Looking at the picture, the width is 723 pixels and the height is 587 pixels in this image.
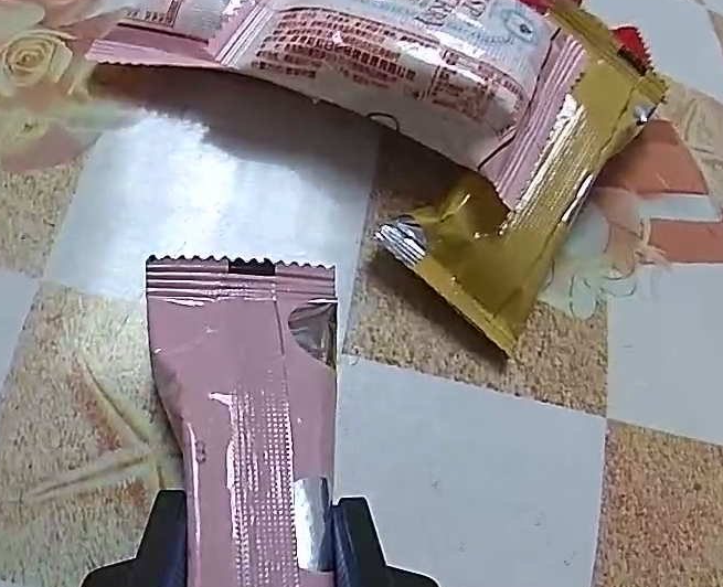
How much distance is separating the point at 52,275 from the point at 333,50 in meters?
0.08

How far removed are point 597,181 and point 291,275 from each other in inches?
3.71

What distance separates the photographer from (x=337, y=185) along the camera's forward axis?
6.22 inches

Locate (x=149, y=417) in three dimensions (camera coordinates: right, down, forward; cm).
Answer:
(-4.1, 2.4, 12.6)

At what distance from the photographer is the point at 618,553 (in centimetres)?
13.9

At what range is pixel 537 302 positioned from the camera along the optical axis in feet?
0.52

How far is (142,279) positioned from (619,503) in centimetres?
11.8

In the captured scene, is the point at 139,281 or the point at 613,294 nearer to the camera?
the point at 139,281

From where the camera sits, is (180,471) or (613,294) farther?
(613,294)

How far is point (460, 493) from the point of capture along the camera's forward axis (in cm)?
13.6

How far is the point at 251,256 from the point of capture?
5.71 inches

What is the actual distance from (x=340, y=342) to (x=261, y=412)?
0.03m

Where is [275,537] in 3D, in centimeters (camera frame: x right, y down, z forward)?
(-1.4, 4.0, 10.6)

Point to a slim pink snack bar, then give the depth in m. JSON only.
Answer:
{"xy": [251, 461], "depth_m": 0.113}

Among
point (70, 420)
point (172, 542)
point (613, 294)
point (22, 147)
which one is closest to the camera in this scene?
point (172, 542)

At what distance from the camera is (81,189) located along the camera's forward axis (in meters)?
0.14

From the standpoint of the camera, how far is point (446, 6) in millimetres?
142

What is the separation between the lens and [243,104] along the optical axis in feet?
0.53
